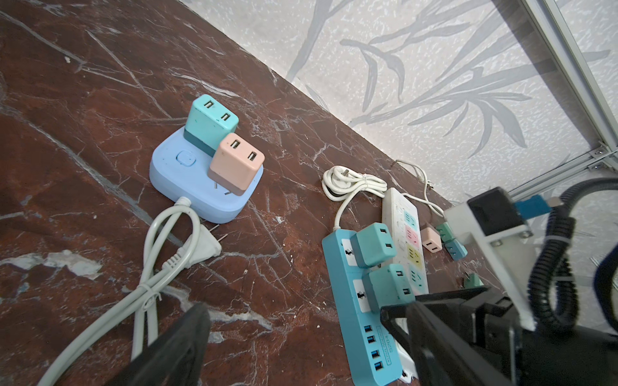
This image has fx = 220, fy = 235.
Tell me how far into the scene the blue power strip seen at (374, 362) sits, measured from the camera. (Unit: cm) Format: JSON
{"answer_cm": 22}
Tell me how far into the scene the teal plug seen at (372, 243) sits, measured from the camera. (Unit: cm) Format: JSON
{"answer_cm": 27}
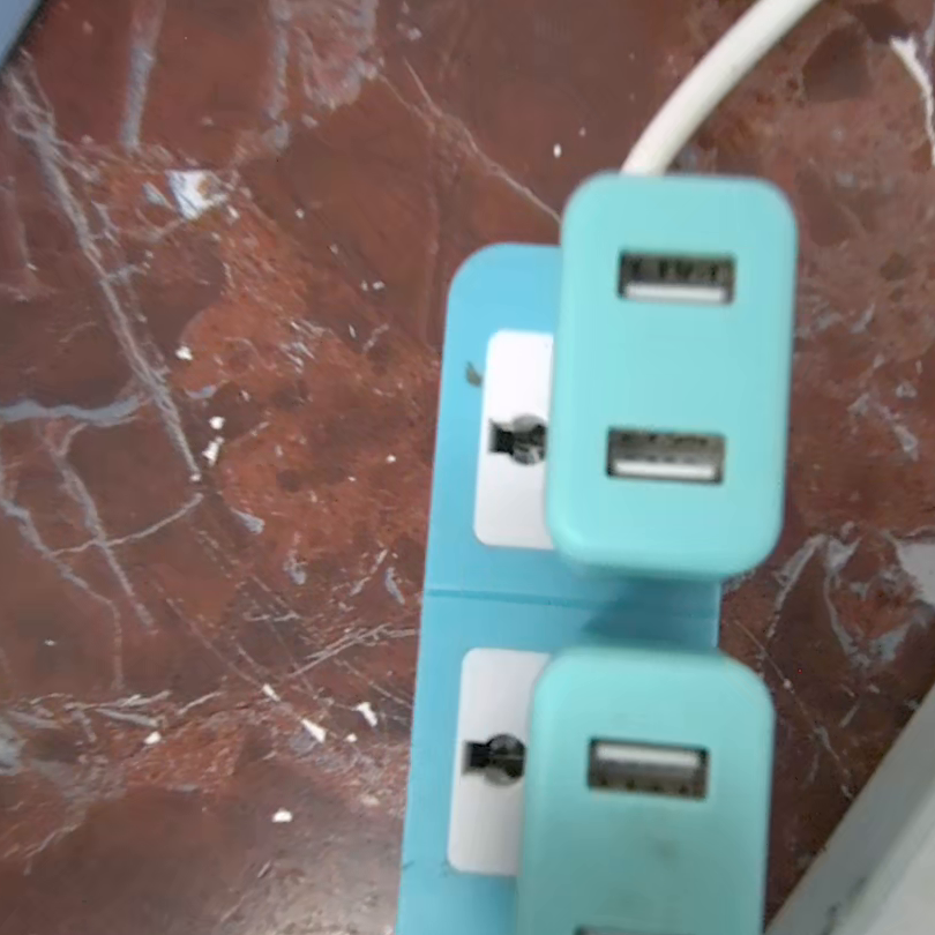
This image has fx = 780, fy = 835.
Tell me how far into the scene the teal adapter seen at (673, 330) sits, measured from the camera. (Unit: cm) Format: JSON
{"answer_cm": 8}
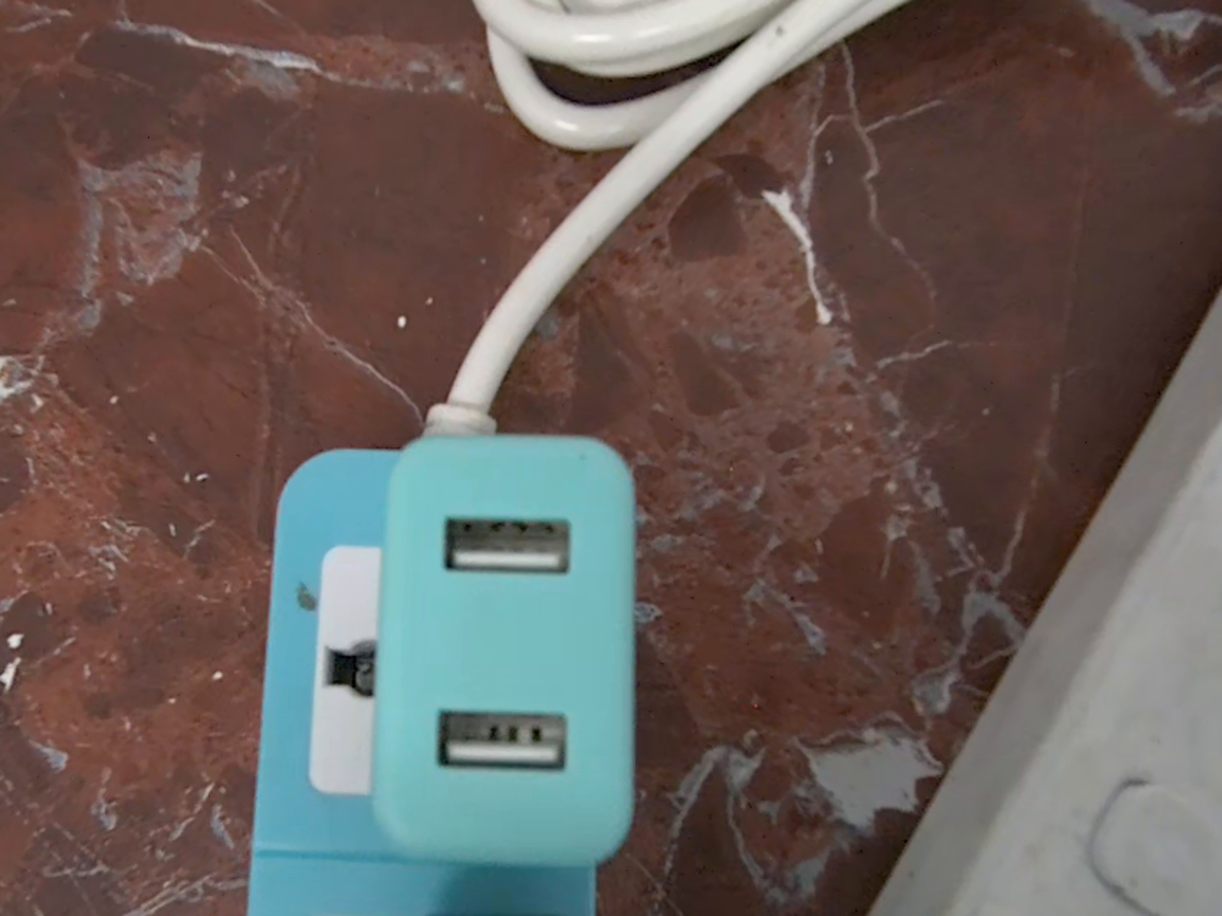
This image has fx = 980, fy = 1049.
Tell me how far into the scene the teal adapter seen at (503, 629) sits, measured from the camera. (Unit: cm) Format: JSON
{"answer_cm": 10}
